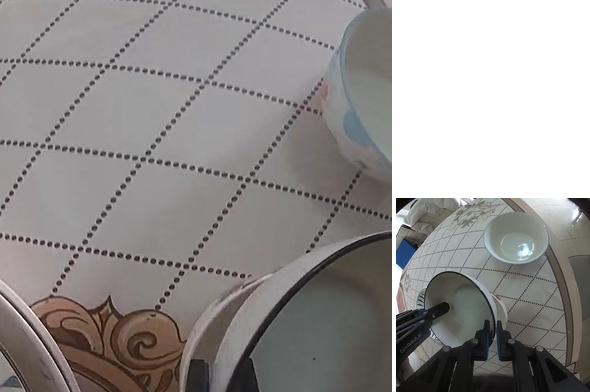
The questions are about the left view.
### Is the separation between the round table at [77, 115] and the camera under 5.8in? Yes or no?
no

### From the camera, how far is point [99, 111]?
8.0in

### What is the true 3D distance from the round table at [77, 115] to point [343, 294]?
6.8in

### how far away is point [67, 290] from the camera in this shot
7.5in

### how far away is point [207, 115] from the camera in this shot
8.2in

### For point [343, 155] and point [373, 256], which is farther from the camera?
point [343, 155]

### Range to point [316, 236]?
8.2in

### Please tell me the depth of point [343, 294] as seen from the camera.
4.9in

